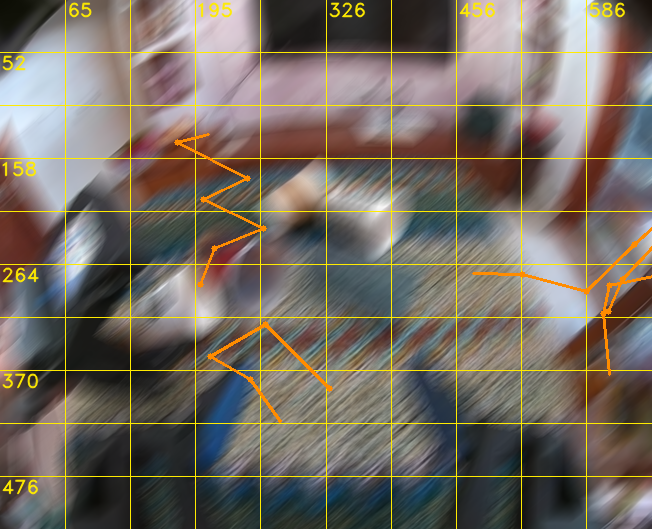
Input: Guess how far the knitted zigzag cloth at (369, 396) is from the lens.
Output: approx. 0.214 meters
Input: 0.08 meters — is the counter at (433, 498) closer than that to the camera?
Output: no
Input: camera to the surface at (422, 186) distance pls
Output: approx. 0.415 meters
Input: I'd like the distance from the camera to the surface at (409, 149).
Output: approx. 1.174 meters
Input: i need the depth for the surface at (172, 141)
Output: approx. 1.122 meters
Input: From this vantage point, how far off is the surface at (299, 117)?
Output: approx. 1.414 meters
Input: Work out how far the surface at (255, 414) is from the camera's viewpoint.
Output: approx. 0.210 meters
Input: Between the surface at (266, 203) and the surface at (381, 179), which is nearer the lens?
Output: the surface at (266, 203)
